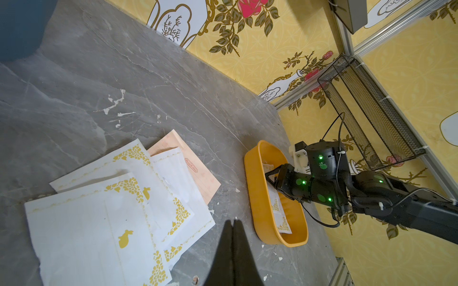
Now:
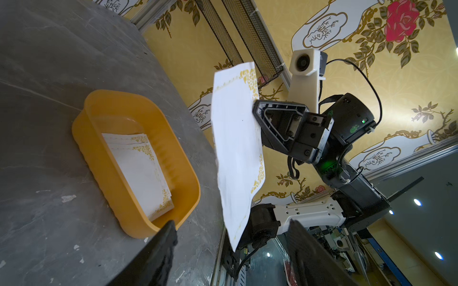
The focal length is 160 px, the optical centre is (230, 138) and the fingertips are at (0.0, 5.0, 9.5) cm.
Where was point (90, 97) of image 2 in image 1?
[260, 142]
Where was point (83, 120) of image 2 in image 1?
[252, 154]
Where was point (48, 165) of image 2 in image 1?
[234, 171]
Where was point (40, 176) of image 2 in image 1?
[232, 174]
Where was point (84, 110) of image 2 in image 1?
[255, 149]
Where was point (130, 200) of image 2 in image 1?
[268, 207]
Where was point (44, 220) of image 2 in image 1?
[230, 195]
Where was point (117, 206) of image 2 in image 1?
[256, 208]
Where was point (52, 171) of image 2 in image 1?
[234, 174]
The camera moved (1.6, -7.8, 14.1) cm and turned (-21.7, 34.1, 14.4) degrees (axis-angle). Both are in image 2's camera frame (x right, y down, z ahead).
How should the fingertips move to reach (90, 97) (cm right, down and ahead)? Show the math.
Same point in image 1: (260, 142)
Lens distortion: small
Corrected for the turn = (260, 142) rotated by (21.7, -34.1, -14.4) degrees = (150, 80)
Shift in x = 150 - 90 = 60 px
Pixels from centre = 150 - 230 = -80 px
Depth = (focal length * move right - pixels from centre * move ahead) / shift = (160 * 1.6 - (-80) * 14.1) / 60 = (256 - (-1128)) / 60 = 1384 / 60 = 23.1 cm
Right of the camera: about -20.3 cm
Down from the camera: about -5.5 cm
Offset = (right, down, depth) - fingertips = (-20.3, -5.5, 23.1) - (0.0, 5.0, 9.5) = (-20.3, -10.5, 13.6) cm
Between the fingers? no
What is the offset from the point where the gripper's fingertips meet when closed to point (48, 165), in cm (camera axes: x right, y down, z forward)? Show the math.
Same point in image 1: (234, 171)
Lens distortion: small
Corrected for the turn = (234, 171) rotated by (21.7, -34.1, -14.4) degrees = (129, 120)
Shift in x = 129 - 48 = 81 px
Pixels from centre = 129 - 230 = -101 px
Depth = (focal length * move right - pixels from centre * move ahead) / shift = (160 * 1.6 - (-101) * 14.1) / 81 = (256 - (-1424.1)) / 81 = 1680.1 / 81 = 20.7 cm
Right of the camera: about -23.6 cm
Down from the camera: about 3.3 cm
Offset = (right, down, depth) - fingertips = (-23.6, 3.3, 20.7) - (0.0, 5.0, 9.5) = (-23.6, -1.7, 11.2) cm
Between the fingers? no
